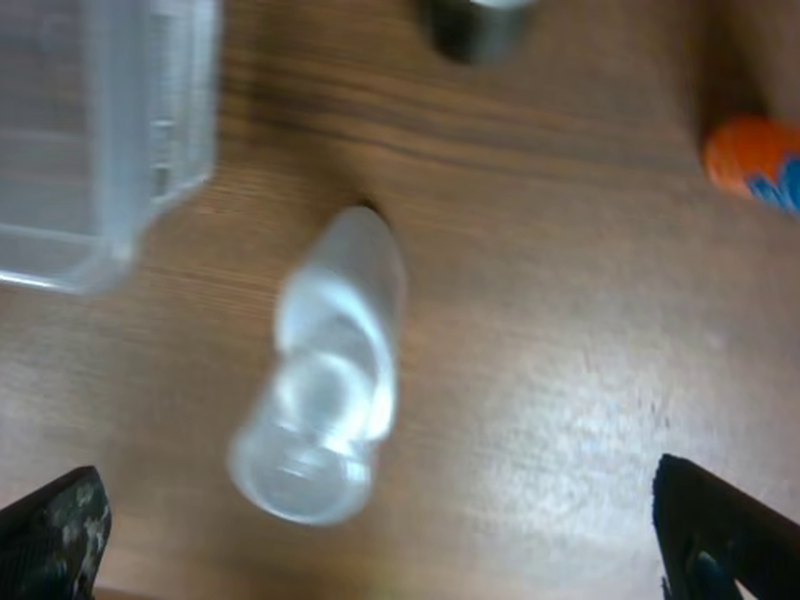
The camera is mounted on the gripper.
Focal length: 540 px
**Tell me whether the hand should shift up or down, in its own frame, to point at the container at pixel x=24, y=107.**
Up

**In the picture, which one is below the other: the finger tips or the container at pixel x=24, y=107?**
The finger tips

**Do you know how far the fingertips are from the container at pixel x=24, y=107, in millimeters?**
Approximately 240 millimeters

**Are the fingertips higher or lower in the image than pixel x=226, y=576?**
Higher

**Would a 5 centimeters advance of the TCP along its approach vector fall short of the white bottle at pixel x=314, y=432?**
No

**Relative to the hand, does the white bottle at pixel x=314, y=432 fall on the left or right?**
Left

